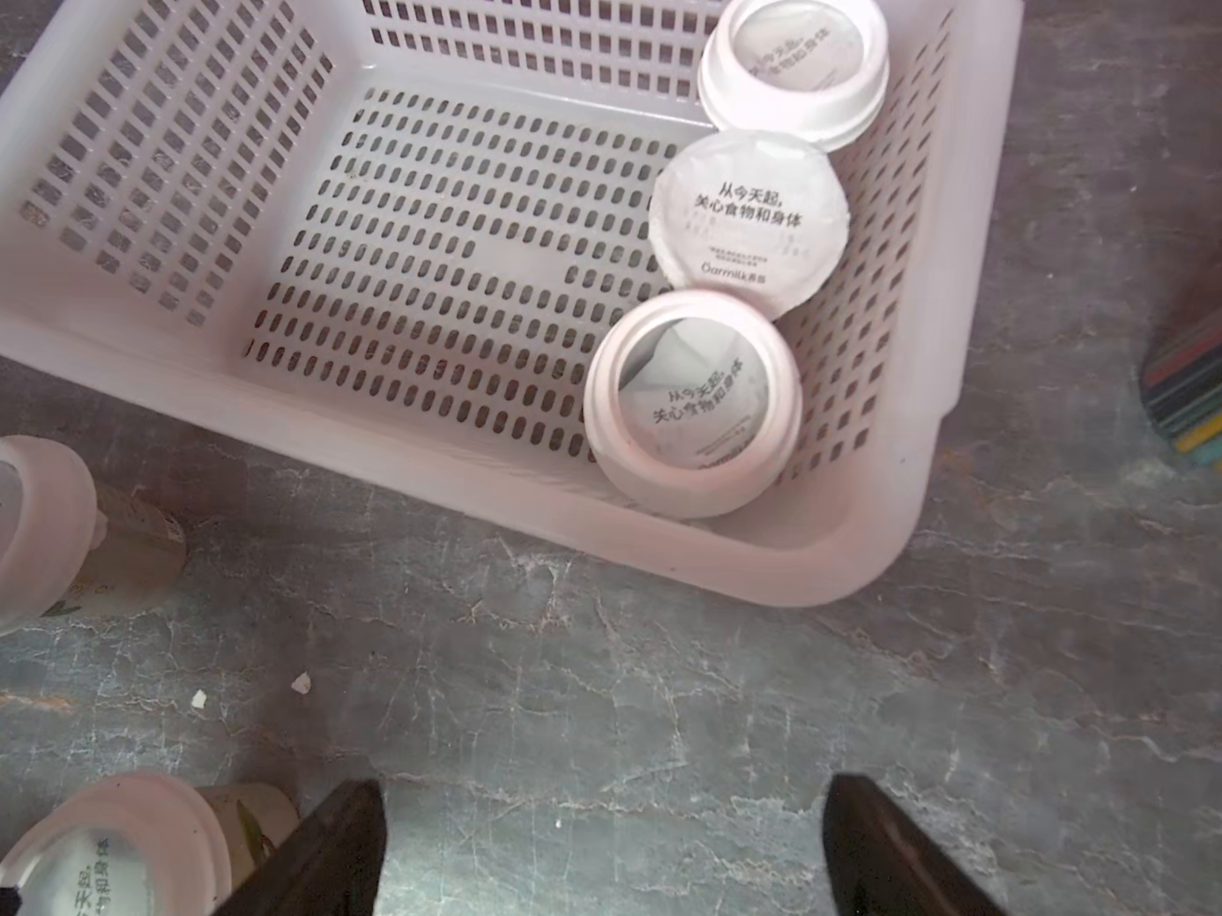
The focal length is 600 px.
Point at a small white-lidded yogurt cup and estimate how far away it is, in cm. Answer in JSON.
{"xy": [796, 45], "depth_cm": 23.8}
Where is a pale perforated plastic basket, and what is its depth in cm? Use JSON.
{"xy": [291, 218], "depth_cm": 32.7}
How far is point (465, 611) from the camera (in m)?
0.267
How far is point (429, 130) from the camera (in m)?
0.336
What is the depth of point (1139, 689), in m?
0.232
